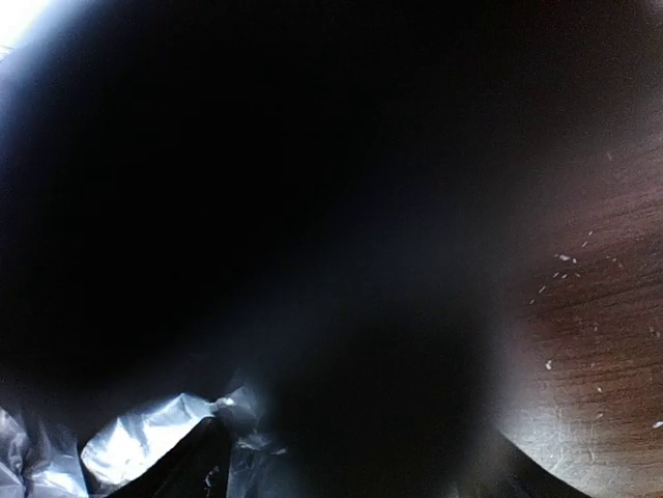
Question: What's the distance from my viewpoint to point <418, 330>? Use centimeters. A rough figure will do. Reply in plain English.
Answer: The z-distance from the camera to point <418, 330> is 18 centimeters.

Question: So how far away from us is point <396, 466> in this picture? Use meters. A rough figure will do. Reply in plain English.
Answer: Looking through the camera, point <396, 466> is about 0.16 meters away.

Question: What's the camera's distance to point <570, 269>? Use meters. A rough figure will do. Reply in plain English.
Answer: From the viewpoint of this photo, point <570, 269> is 0.14 meters away.

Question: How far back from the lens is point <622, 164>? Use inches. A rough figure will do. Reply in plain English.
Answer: The depth of point <622, 164> is 5 inches.

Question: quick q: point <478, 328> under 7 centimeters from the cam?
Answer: nope

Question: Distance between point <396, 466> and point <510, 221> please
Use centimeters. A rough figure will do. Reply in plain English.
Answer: The actual distance between point <396, 466> and point <510, 221> is close to 14 centimeters.

